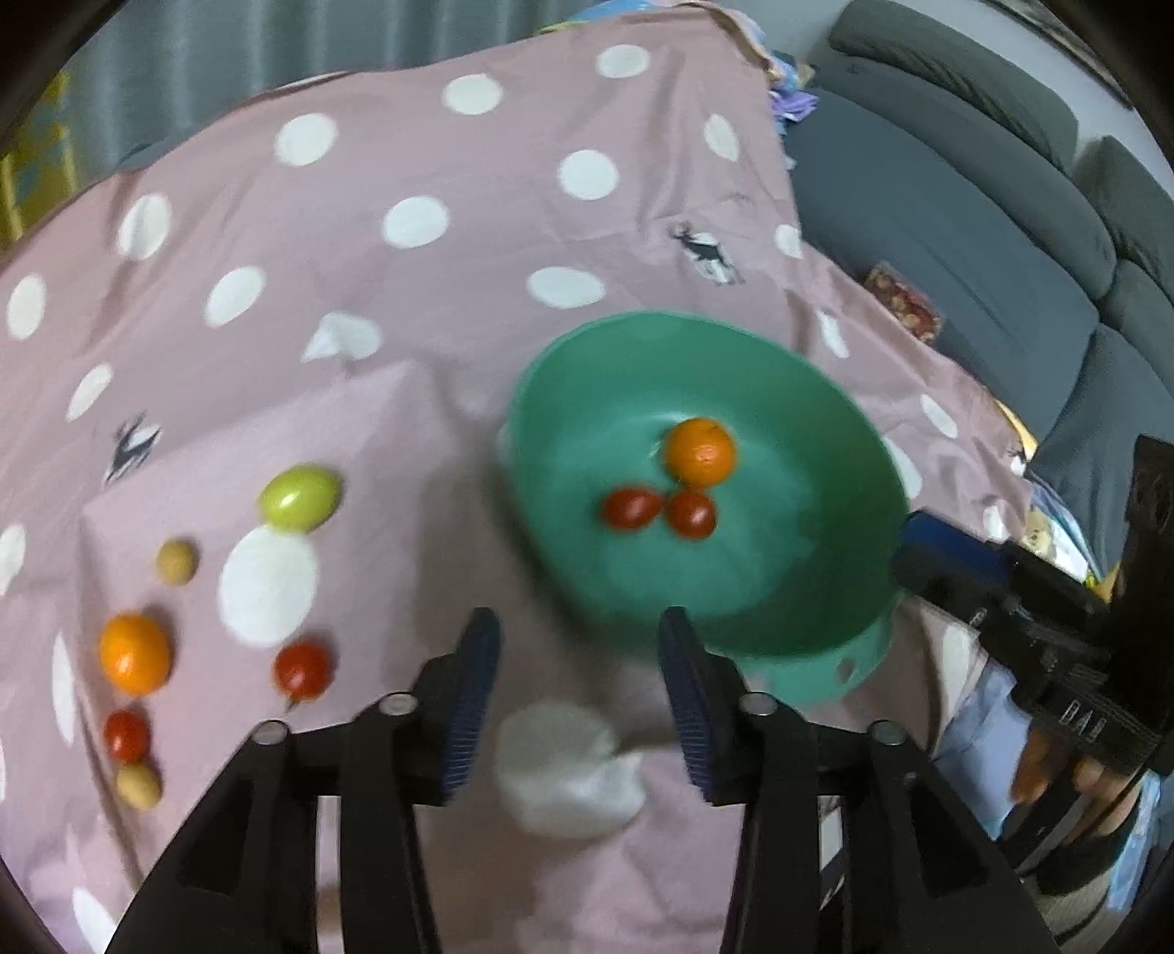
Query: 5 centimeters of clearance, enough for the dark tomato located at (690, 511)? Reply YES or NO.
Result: YES
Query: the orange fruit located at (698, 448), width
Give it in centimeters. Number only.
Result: 4.4
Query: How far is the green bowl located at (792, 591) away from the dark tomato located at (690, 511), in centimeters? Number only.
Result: 7.7
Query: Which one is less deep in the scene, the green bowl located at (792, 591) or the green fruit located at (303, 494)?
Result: green fruit
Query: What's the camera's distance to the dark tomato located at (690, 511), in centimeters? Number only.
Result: 23.8
